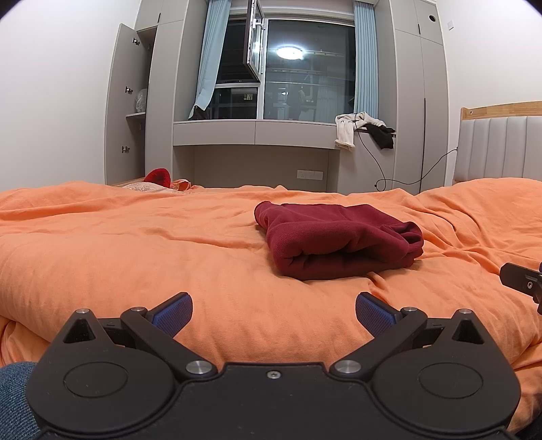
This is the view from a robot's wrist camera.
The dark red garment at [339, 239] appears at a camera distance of 28.8 cm.
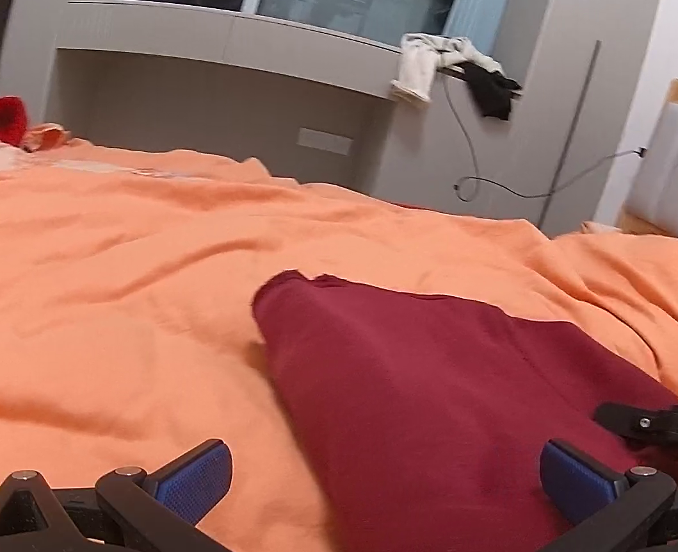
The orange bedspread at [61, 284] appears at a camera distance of 29.7 cm.
